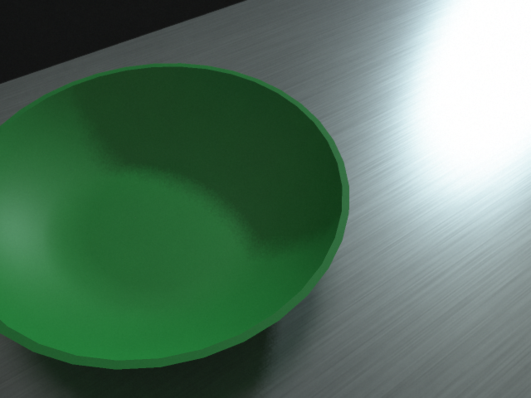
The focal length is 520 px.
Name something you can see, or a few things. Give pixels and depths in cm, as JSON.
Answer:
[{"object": "bowl", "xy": [162, 215], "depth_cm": 24.3}]

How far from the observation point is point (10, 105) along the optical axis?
11.64 inches

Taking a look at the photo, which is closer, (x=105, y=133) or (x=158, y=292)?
(x=158, y=292)

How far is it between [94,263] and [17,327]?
52mm

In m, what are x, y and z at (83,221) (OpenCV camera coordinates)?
(-0.084, 0.011, 0.240)

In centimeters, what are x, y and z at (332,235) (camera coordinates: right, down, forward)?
(2.6, 1.5, 20.5)

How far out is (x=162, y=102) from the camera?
0.272m

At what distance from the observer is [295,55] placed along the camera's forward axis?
1.095 feet

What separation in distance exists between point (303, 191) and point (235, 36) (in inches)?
6.11

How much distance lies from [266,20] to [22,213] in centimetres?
21.3

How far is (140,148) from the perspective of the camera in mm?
268

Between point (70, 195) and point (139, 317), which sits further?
point (70, 195)

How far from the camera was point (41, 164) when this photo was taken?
0.246m

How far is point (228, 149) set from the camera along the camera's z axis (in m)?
0.267

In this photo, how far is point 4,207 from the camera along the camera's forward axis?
225 millimetres

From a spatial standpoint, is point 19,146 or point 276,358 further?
point 19,146

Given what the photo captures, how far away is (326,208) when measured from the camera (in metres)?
0.222

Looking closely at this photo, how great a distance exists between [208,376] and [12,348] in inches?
3.09
